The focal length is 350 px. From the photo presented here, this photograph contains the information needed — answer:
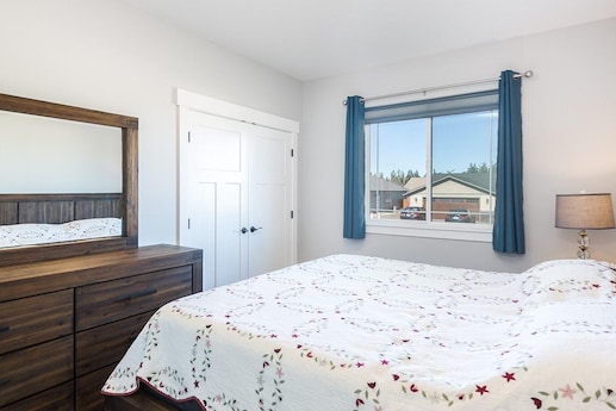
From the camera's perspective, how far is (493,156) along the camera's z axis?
10.8ft

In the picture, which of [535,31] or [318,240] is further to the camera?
[318,240]

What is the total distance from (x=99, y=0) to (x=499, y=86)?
10.7 ft

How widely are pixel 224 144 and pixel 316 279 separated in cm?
175

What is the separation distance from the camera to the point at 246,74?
3.53 m

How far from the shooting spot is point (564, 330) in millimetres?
1075

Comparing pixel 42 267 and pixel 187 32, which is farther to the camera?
pixel 187 32

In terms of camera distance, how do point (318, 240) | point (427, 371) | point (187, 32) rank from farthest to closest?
1. point (318, 240)
2. point (187, 32)
3. point (427, 371)

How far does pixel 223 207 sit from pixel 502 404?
9.25 feet

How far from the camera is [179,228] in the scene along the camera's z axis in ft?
9.61

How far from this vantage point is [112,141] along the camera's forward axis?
97.0 inches

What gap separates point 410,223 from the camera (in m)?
3.67

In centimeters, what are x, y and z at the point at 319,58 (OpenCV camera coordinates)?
(12, -152, 357)

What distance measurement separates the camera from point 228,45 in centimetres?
323

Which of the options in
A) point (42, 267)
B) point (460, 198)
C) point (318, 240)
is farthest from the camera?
point (318, 240)

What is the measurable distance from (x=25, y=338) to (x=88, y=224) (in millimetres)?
852

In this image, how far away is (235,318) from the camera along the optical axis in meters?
1.51

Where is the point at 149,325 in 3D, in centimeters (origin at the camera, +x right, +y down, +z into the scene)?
(-74, 56, 162)

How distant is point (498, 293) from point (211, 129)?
2.61 meters

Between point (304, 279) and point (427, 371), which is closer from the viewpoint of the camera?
point (427, 371)

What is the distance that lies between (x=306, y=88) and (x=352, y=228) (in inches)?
71.9

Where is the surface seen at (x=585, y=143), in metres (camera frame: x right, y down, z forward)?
(2.26, -0.51, 2.87)

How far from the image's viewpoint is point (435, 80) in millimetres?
3453
